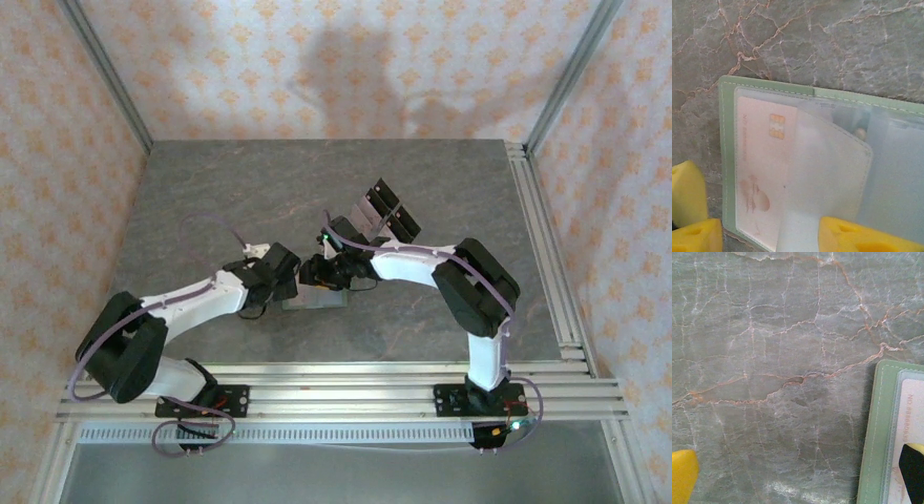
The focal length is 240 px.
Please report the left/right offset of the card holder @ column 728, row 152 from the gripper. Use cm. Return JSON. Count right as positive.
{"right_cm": -2.5}
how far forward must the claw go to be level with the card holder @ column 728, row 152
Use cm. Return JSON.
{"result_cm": 5.7}
